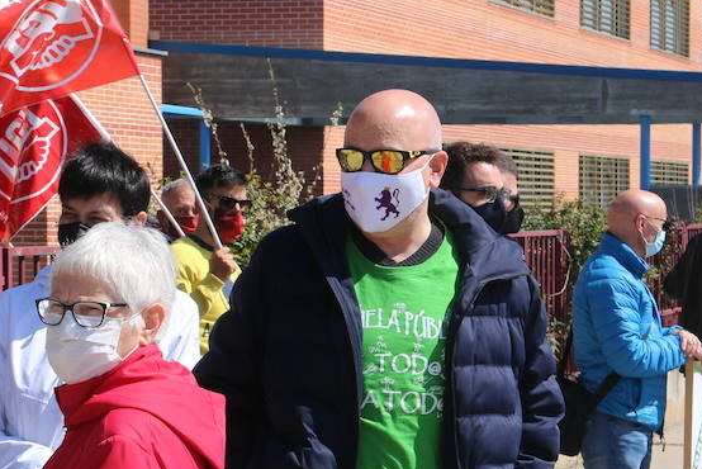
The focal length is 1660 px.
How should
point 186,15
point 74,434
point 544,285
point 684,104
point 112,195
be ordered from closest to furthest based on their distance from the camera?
1. point 74,434
2. point 112,195
3. point 544,285
4. point 684,104
5. point 186,15

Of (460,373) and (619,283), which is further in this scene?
(619,283)

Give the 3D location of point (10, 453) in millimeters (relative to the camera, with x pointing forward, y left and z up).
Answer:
(4144, 851, -547)

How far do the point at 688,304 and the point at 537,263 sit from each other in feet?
22.1

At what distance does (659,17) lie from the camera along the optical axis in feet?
144

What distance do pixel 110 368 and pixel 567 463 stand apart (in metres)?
9.00

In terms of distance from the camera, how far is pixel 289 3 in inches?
1013

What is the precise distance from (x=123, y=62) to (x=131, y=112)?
9553mm

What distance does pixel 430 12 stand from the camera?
2937 cm

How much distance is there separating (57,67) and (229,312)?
14.0 ft

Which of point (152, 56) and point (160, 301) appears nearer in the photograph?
point (160, 301)

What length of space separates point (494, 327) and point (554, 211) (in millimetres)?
14921

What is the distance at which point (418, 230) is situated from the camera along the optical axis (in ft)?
12.6

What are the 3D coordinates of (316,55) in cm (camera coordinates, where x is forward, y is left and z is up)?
(1995, 42, 214)

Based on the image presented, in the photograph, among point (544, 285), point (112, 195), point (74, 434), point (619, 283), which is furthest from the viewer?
point (544, 285)

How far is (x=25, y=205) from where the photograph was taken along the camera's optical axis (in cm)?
922

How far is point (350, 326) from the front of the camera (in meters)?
3.67

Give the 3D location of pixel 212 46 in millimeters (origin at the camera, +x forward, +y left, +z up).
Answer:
(20358, 1693, 2295)

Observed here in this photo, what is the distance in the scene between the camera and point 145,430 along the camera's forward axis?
3.07m

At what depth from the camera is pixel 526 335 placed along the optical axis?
12.9ft

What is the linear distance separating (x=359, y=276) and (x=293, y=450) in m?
0.42

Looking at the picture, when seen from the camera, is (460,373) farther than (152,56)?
No

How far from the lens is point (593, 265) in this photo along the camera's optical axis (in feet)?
21.7
